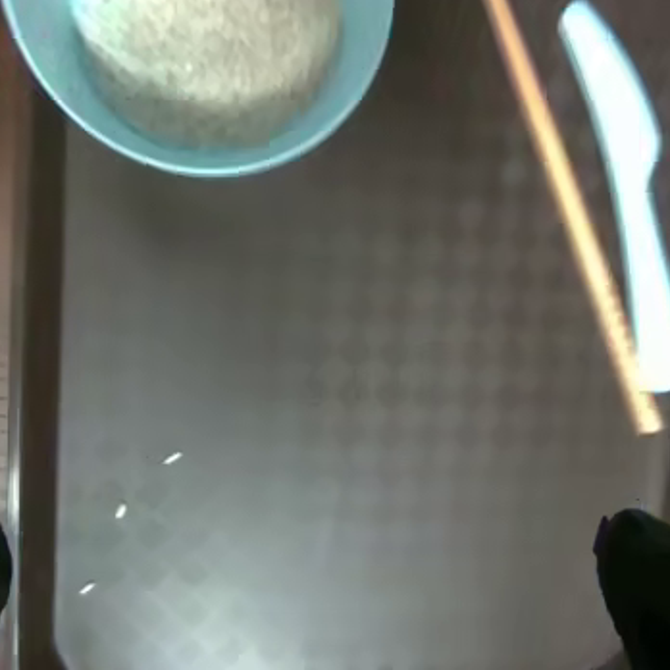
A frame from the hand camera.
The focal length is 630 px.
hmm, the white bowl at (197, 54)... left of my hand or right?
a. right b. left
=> b
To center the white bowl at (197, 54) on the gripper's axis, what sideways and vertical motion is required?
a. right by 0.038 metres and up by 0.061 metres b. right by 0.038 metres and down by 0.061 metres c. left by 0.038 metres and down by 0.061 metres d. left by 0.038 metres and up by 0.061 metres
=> d
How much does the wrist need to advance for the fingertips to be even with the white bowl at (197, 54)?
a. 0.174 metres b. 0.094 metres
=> a
